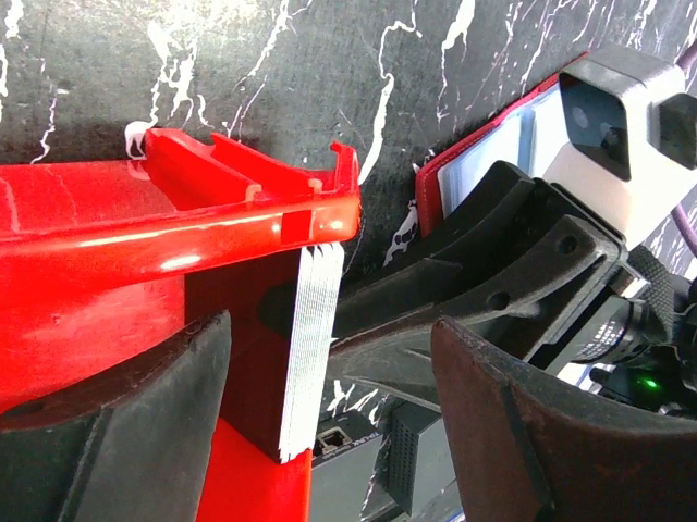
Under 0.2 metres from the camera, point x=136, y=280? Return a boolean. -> True
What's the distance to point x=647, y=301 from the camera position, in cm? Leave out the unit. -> 21.6
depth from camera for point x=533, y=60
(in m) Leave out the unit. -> 0.258
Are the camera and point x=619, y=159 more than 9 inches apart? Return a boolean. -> False
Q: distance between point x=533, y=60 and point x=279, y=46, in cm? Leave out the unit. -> 16.2
